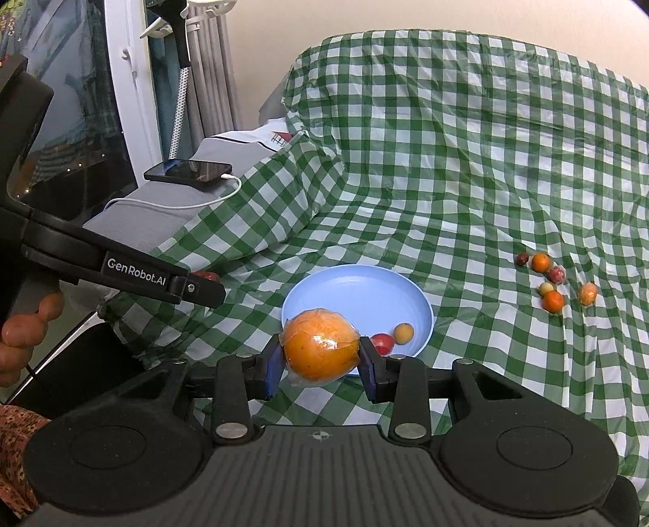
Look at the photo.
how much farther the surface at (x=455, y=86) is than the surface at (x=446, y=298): 13 centimetres.
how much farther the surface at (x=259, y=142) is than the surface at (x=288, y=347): 46 centimetres.
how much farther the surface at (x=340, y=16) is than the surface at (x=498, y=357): 37 centimetres.
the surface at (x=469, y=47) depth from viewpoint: 50 centimetres.
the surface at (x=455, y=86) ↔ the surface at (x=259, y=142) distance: 47 centimetres.
